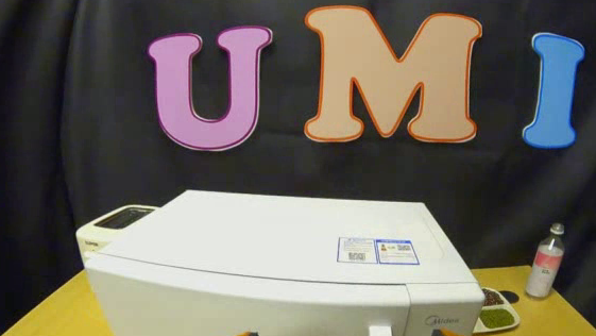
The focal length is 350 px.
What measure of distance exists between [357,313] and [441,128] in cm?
49.4

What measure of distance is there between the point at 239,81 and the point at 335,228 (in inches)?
17.90

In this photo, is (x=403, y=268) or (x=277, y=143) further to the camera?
(x=277, y=143)

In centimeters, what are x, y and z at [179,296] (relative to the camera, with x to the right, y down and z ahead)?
(-11.3, 12.9, 27.8)

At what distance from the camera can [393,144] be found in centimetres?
65.7

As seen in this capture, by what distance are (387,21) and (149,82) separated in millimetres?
567

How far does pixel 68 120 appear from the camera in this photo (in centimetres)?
76.2

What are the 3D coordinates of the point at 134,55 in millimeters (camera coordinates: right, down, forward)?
(-422, -324, 750)

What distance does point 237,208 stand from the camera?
0.463m

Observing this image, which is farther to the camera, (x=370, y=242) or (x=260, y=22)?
(x=260, y=22)

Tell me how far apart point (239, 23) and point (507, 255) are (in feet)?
2.764

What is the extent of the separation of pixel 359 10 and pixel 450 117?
308 mm

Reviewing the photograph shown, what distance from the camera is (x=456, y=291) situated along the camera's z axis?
24.9 cm

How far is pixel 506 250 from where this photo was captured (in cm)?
64.5

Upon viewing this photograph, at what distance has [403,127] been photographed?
0.645 metres

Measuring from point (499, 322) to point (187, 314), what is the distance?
503 mm

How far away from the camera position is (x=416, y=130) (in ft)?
2.087

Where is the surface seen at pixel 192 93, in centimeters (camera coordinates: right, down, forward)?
(-24.4, -19.5, 73.9)

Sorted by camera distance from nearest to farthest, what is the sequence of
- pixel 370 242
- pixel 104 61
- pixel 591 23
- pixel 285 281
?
pixel 285 281 < pixel 370 242 < pixel 591 23 < pixel 104 61

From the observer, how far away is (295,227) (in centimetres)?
40.0

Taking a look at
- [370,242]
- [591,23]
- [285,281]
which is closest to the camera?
[285,281]

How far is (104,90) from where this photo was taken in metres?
0.764

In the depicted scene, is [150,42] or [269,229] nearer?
[269,229]
